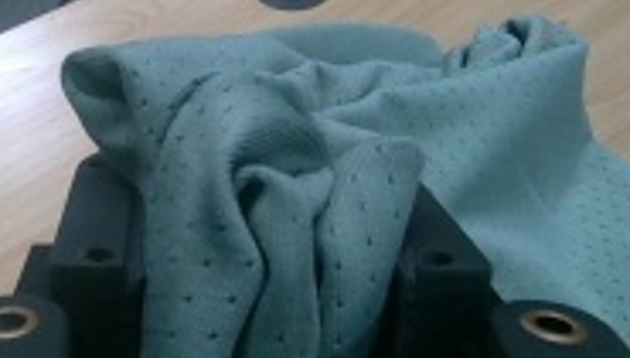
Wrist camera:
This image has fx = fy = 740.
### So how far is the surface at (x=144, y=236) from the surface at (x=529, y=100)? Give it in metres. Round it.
0.06 metres

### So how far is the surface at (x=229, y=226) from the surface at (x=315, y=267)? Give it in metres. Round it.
0.01 metres

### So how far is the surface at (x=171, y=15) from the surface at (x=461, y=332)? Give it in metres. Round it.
0.42 metres

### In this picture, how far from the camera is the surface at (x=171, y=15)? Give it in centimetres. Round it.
47 centimetres

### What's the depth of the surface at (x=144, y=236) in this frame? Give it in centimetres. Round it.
8 centimetres

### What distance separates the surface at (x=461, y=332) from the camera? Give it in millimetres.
81 millimetres

